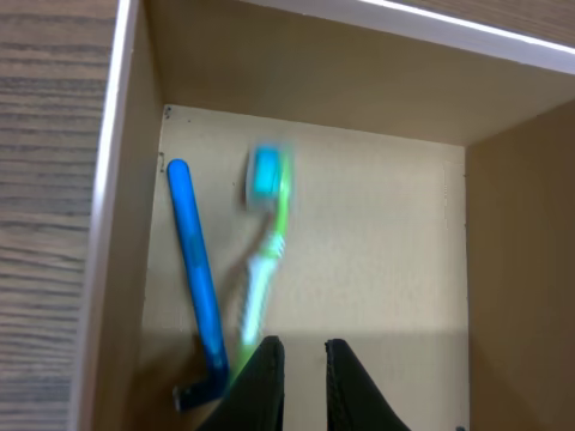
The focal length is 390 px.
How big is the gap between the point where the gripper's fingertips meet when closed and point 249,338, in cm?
10.7

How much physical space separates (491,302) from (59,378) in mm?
218

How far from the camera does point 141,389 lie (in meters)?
0.18

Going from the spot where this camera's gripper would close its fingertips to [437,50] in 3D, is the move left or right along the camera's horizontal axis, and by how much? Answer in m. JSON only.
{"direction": "right", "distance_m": 0.050}

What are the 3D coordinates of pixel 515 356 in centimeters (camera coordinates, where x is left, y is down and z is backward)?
(-11.5, 7.1, -18.9)

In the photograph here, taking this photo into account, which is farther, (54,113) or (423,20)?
(54,113)

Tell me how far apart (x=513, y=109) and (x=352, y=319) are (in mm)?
132

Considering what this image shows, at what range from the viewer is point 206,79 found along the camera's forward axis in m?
0.17

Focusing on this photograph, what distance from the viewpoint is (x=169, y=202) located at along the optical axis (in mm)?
195

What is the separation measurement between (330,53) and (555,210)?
0.12m

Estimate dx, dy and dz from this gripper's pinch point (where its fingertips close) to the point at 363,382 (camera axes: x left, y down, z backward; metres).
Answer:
(-0.010, -0.004, 0.025)

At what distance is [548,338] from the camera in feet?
0.56

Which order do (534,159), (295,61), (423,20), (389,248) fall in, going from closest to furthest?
(423,20) → (295,61) → (534,159) → (389,248)

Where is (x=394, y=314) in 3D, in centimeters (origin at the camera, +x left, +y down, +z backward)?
(-6.0, 5.5, -21.4)

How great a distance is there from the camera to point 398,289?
0.711 feet

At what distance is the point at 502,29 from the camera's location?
0.26 meters

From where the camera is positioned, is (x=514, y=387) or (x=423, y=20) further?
(x=514, y=387)

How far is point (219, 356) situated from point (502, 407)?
148 mm

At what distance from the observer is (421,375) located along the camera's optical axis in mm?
213

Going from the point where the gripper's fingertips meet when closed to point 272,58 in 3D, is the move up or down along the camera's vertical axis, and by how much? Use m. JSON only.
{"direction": "up", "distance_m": 0.095}

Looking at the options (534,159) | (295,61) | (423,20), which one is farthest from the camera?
(534,159)

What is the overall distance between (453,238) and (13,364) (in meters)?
0.23

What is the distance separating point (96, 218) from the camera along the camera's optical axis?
94mm

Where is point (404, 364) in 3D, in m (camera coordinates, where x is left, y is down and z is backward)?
(-0.065, 0.083, -0.212)

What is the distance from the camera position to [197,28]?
13.5 cm

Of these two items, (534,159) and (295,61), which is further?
(534,159)

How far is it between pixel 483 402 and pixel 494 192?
0.385ft
